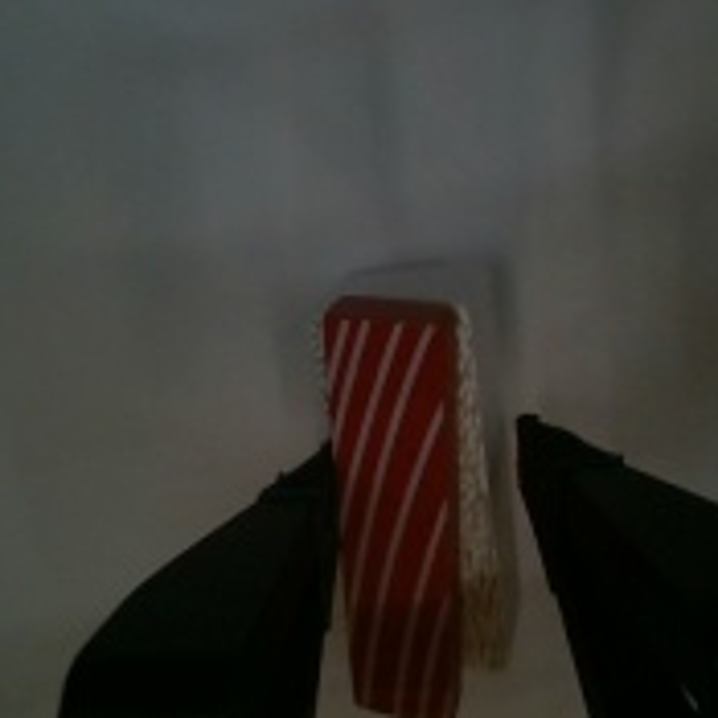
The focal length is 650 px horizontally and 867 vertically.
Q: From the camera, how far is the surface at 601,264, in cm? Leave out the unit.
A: 14.1
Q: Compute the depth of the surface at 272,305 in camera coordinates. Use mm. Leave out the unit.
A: 147
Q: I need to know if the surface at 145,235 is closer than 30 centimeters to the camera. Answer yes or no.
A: Yes
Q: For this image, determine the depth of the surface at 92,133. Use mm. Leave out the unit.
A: 139
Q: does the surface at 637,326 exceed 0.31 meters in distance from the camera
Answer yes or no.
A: No
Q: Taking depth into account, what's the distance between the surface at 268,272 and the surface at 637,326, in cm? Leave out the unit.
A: 8.5
